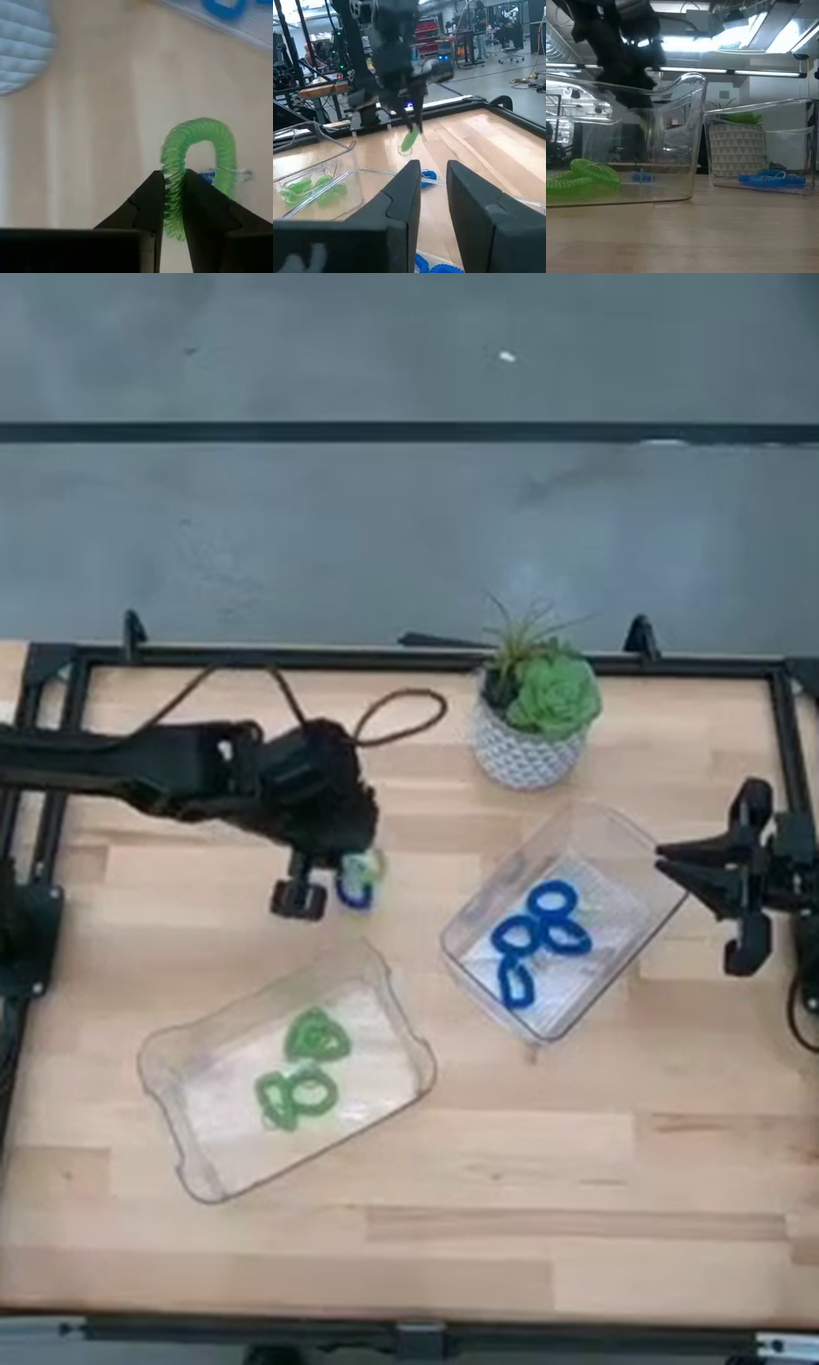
Question: Distance of point x=214, y=237 relative to point x=34, y=171?
A: 218 mm B: 120 mm
Answer: A

Question: How far away from the viewer does point x=238, y=54 sit?
A: 125 mm B: 218 mm C: 72 mm
Answer: B

Question: For this image, is point x=214, y=237 less than 120 mm away from the camera?
A: Yes B: No
Answer: A

Question: Where along the depth axis is point x=196, y=254, counting from the camera?
A: 31 mm B: 19 mm C: 79 mm D: 49 mm
Answer: C

Question: Of point x=136, y=146 and point x=259, y=219, which sits deeper in the scene?
A: point x=259, y=219 B: point x=136, y=146
Answer: B

